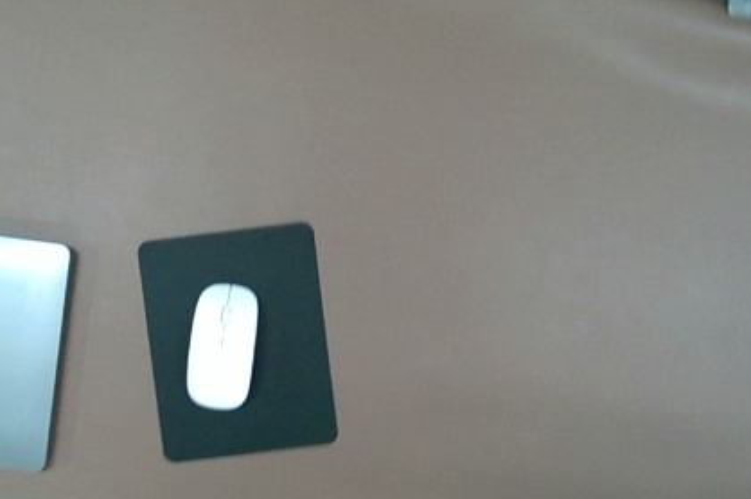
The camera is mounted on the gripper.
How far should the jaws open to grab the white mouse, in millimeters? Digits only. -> 56
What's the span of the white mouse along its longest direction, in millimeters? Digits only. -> 116
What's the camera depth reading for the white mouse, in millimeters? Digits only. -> 626
